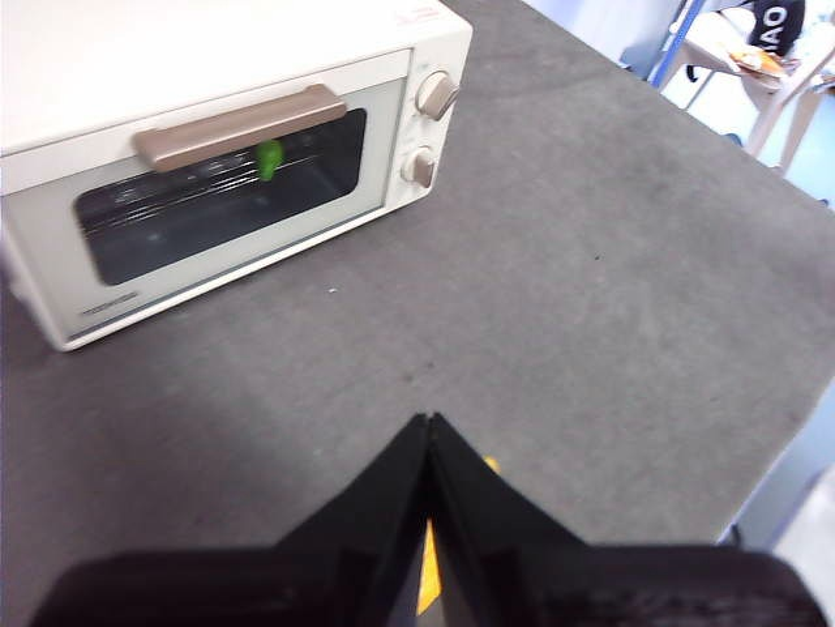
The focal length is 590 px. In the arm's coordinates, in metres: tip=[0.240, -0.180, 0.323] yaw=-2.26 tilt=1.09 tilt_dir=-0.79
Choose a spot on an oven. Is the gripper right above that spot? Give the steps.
Oven: pixel (234, 195)
Spot straight below the gripper: below the image
Offset right in the image: about -0.113 m
Offset up in the image: about 0.299 m
Image right, in the arm's axes = (cos(yaw), sin(yaw)) = (cos(-2.26), sin(-2.26)) = (-0.636, -0.772)
Image up, in the arm's axes = (-sin(yaw), cos(yaw)) = (0.772, -0.636)
Move = offset right * image right + offset up * image up = -0.113 * (-0.636, -0.772) + 0.299 * (0.772, -0.636) = (0.303, -0.103) m
Target = tip + move = (0.240, -0.180) + (0.303, -0.103) = (0.543, -0.283) m
Distance to move = sqrt(0.303^2 + (-0.103)^2) = 0.320 m
Lined up (within 0.02 m)? 0.320 >= 0.02, so no
